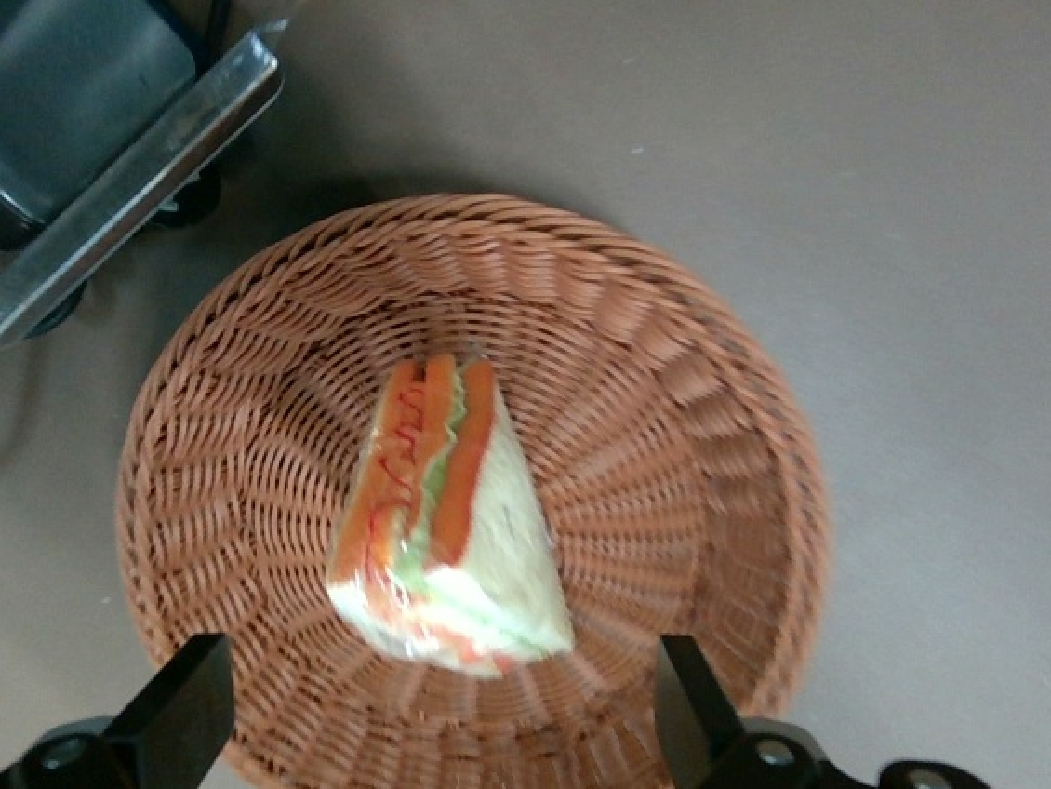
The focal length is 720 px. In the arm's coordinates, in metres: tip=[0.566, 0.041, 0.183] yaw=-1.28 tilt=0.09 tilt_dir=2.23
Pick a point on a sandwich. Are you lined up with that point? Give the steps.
Sandwich: at (443, 520)
Where the gripper would land: (478, 551)
Offset right in the picture ~ -0.011 m
Offset up in the picture ~ 0.009 m
Picture right, in the arm's axes = (cos(yaw), sin(yaw)) = (cos(-1.28), sin(-1.28)) = (0.287, -0.958)
Picture up, in the arm's axes = (-sin(yaw), cos(yaw)) = (0.958, 0.287)
Move = offset right * picture right + offset up * picture up = -0.011 * (0.287, -0.958) + 0.009 * (0.958, 0.287) = (0.005, 0.013) m
Target = tip + move = (0.566, 0.041) + (0.005, 0.013) = (0.571, 0.054) m
Distance to move = sqrt(0.005**2 + 0.013**2) = 0.014 m
Lined up (within 0.02 m)? 0.014 < 0.02, so yes
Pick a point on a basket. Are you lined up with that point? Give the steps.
Basket: at (687, 389)
Where the gripper would land: (478, 551)
Offset right in the picture ~ 0.078 m
Offset up in the picture ~ 0.034 m
Picture right, in the arm's axes = (cos(yaw), sin(yaw)) = (cos(-1.28), sin(-1.28)) = (0.287, -0.958)
Picture up, in the arm's axes = (-sin(yaw), cos(yaw)) = (0.958, 0.287)
Move = offset right * picture right + offset up * picture up = 0.078 * (0.287, -0.958) + 0.034 * (0.958, 0.287) = (0.055, -0.065) m
Target = tip + move = (0.566, 0.041) + (0.055, -0.065) = (0.621, -0.024) m
Distance to move = sqrt(0.055**2 + (-0.065)**2) = 0.085 m
Lined up (within 0.02 m)? 0.085 >= 0.02, so no
